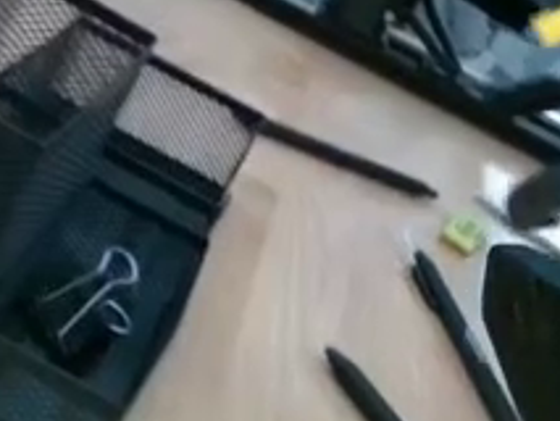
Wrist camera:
Checking point x=406, y=51 against point x=356, y=151, the one with less depth is point x=356, y=151.
The offset in depth of point x=295, y=35 relative to point x=43, y=30 is 40.9 centimeters.
Comparing point x=272, y=11 and point x=287, y=230, the more distant object is point x=272, y=11.
From where the picture was taken, point x=492, y=9 is about 112.0 centimeters away.
A straight line from point x=295, y=35 to point x=272, y=11 would be 3.0 centimeters long.
